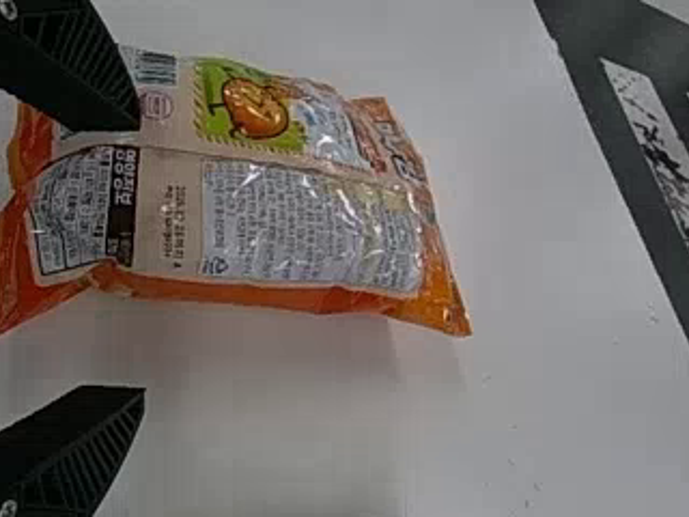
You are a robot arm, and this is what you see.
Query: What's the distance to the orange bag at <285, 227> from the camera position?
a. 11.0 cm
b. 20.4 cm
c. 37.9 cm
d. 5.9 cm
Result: b. 20.4 cm
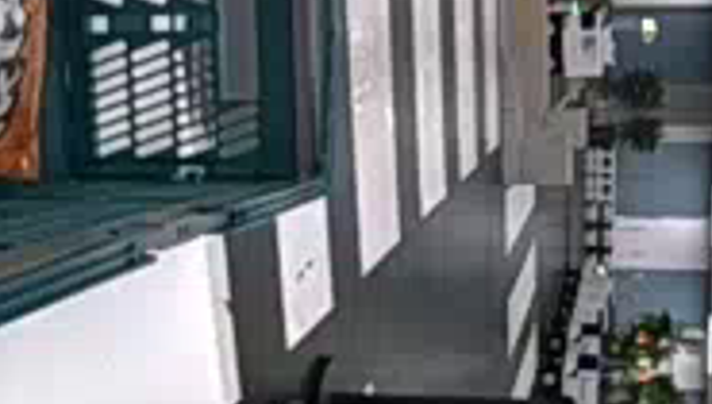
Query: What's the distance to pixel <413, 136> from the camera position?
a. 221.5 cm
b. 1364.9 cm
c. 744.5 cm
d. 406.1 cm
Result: d. 406.1 cm
